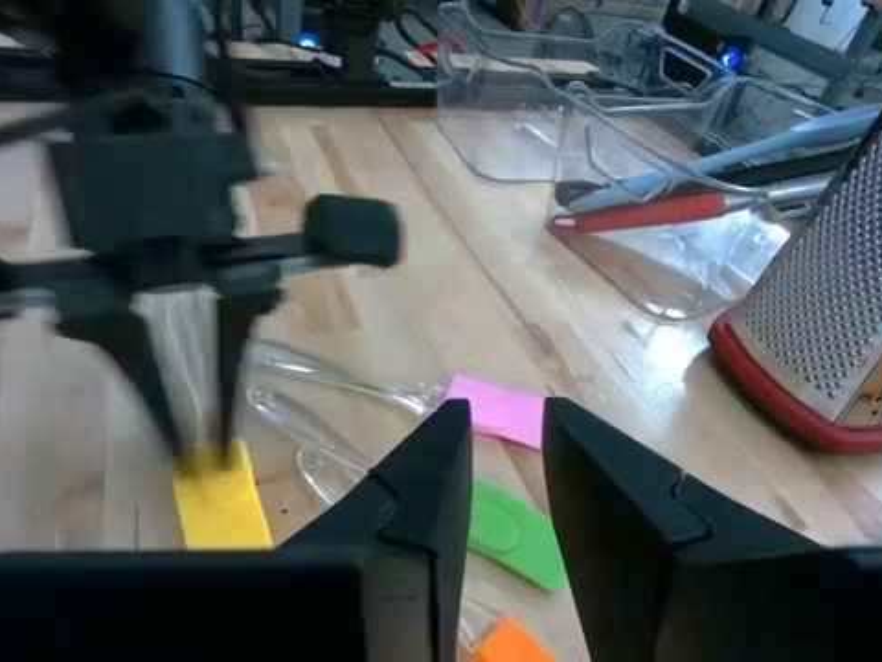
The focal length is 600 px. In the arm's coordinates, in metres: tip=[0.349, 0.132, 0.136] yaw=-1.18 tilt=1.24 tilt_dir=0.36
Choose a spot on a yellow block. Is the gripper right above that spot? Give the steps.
Yellow block: at (215, 490)
Going straight down, the gripper lands: below the picture
Gap right in the picture: about -0.100 m
Gap up in the picture: about 0.075 m
Picture right, in the arm's axes = (cos(yaw), sin(yaw)) = (cos(-1.18), sin(-1.18)) = (0.381, -0.925)
Picture up, in the arm's axes = (-sin(yaw), cos(yaw)) = (0.925, 0.381)
Move = gap right * picture right + gap up * picture up = -0.100 * (0.381, -0.925) + 0.075 * (0.925, 0.381) = (0.031, 0.121) m
Goal = tip + move = (0.349, 0.132) + (0.031, 0.121) = (0.380, 0.253) m
Distance to move = sqrt(0.031^2 + 0.121^2) = 0.125 m
Lined up (within 0.02 m)? 0.125 >= 0.02, so no
